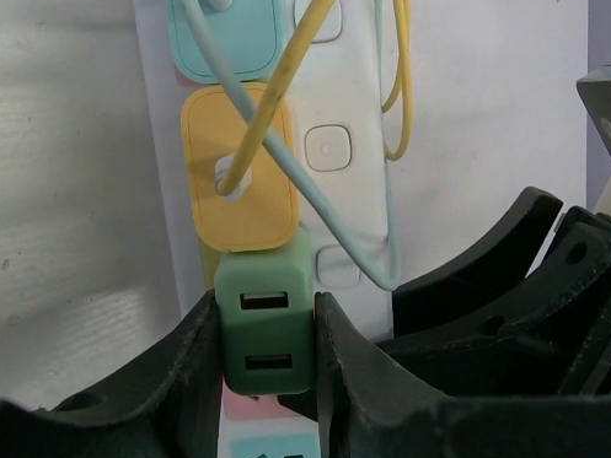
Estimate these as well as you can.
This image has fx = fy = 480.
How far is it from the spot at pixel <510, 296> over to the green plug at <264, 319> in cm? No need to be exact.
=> 8 cm
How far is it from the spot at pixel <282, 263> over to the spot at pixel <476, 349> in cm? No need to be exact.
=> 7 cm
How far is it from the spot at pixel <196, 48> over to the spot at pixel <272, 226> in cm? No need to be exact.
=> 5 cm
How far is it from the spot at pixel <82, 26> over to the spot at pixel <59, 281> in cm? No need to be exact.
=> 9 cm
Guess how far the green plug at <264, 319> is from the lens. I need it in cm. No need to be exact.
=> 13 cm
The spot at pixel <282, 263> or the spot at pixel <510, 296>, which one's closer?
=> the spot at pixel <282, 263>
